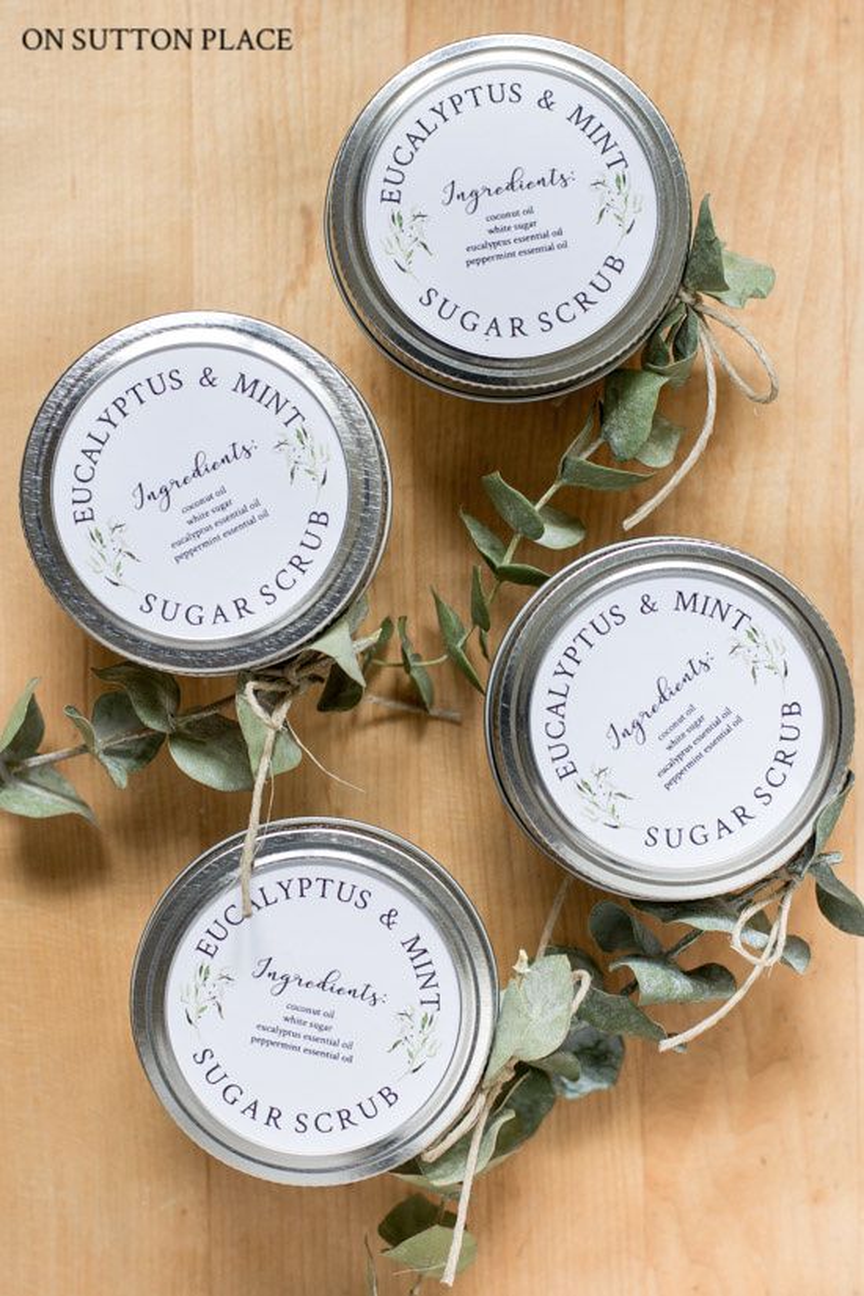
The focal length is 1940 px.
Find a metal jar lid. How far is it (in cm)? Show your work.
Position in the image: (206, 494)
Opposite edges: (27, 450), (385, 538)
Size in the image = sqrt((385 - 27)**2 + (538 - 450)**2) = 369 px
Physical size ~ 7.3 cm
Depth = focal length * physical size / size in the image = 1940 * 7.3 / 369 = 38.4 cm
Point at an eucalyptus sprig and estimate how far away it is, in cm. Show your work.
Position in the image: (616, 437)
Opposite edges: (413, 687), (757, 263)
Size in the image = sqrt((757 - 413)**2 + (687 - 263)**2) = 546 px
Physical size ~ 11.2 cm
Depth = focal length * physical size / size in the image = 1940 * 11.2 / 546 = 39.8 cm
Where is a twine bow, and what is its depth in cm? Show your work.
Position in the image: (710, 379)
Opposite edges: (629, 530), (735, 319)
Size in the image = sqrt((735 - 629)**2 + (530 - 319)**2) = 236 px
Physical size ~ 4.9 cm
Depth = focal length * physical size / size in the image = 1940 * 4.9 / 236 = 40.3 cm
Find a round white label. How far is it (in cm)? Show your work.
Position in the image: (313, 1009)
Opposite edges: (168, 1025), (457, 993)
Size in the image = sqrt((457 - 168)**2 + (1025 - 993)**2) = 291 px
Physical size ~ 5.8 cm
Depth = focal length * physical size / size in the image = 1940 * 5.8 / 291 = 38.7 cm
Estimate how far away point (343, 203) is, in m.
0.388
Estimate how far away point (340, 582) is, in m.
0.383
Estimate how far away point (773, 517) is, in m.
0.419
